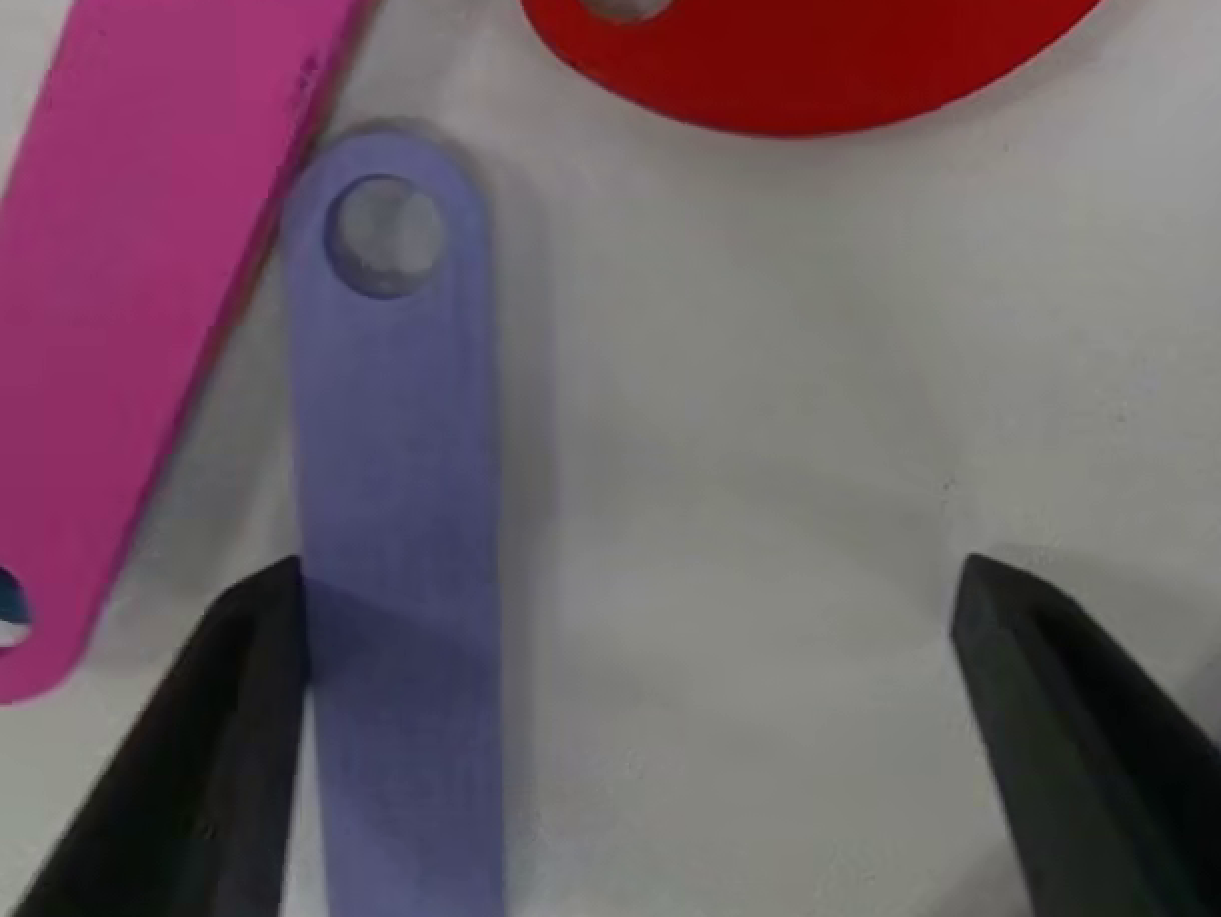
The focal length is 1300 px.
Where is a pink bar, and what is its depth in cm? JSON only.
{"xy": [137, 305], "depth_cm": 10.7}
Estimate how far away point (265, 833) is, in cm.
10.7
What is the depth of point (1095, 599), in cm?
12.8
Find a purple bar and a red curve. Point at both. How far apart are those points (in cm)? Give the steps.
Purple bar: at (397, 583), depth ≈ 12.0 cm
Red curve: at (819, 35), depth ≈ 10.6 cm
Offset across the image ≈ 5.8 cm
Depth offset = 12.0 - 10.6 = 1.4 cm
Total distance = √(offset across the image² + depth offset²) = √(5.8² + 1.4²) = 6.0 cm
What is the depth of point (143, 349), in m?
0.108
